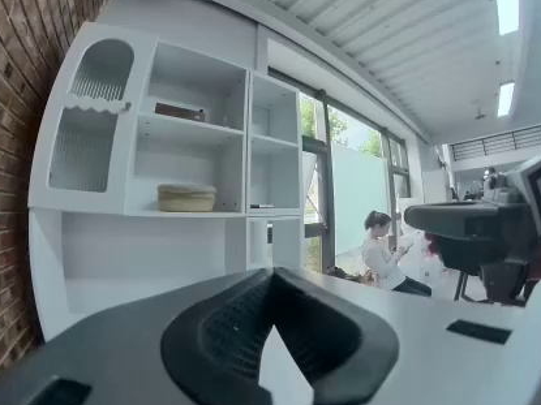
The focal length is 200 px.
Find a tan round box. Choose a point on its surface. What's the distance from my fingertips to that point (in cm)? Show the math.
Where the fingertips would meet: at (287, 269), depth ~ 11.0 cm
Tan round box: at (187, 197), depth ~ 63.4 cm
Forward = object depth - fingertip depth = 63.4 - 11.0 = 52.4 cm
Right of the fingertips ~ -30.5 cm
Down from the fingertips ~ 0.7 cm
Total distance = sqrt(forward**2 + right**2 + down**2) = sqrt(52.4**2 + (-30.5)**2 + 0.7**2) = 60.6 cm
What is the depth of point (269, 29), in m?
1.349
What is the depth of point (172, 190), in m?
0.614
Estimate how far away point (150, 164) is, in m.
0.747
